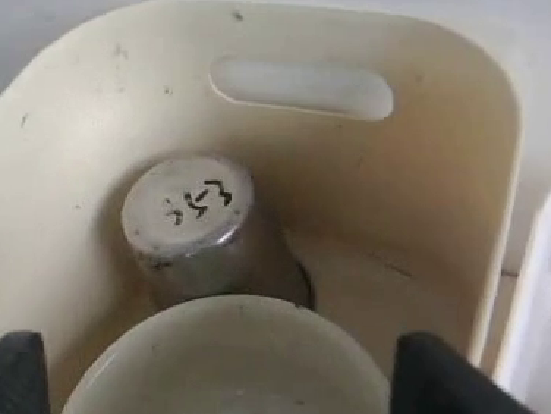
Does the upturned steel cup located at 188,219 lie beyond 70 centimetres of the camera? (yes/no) no
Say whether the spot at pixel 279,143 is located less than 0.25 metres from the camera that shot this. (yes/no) no
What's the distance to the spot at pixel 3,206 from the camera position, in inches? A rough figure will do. 10 inches from the camera.
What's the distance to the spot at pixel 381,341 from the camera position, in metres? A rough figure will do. Around 0.32 metres.
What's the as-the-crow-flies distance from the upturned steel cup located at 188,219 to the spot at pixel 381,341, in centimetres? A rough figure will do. ~10 centimetres
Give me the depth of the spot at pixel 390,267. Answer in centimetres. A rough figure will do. About 34 centimetres from the camera.
